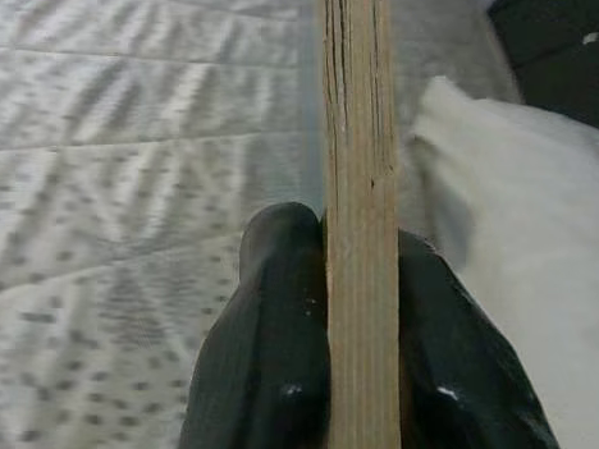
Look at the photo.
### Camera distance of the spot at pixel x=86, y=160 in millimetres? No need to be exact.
382 mm

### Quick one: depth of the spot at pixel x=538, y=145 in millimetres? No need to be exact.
544 mm

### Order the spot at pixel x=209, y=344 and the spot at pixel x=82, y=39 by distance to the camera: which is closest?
the spot at pixel x=209, y=344

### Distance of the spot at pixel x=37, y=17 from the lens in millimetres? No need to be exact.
443 mm

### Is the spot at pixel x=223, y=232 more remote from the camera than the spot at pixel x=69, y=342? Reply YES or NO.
YES

